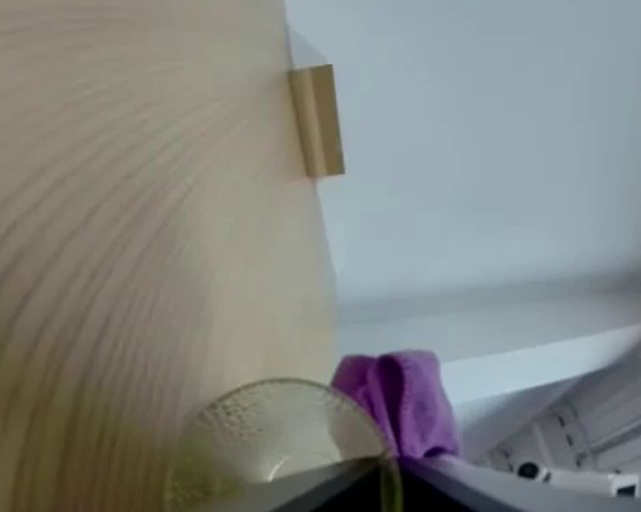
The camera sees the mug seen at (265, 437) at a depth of 11.1 centimeters.
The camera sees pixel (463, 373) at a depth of 98.3 centimeters.
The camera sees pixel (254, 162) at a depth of 26.5 centimeters.
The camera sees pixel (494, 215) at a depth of 81.2 centimeters.
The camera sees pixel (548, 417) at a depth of 201.8 centimeters.
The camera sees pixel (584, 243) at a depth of 83.5 centimeters.
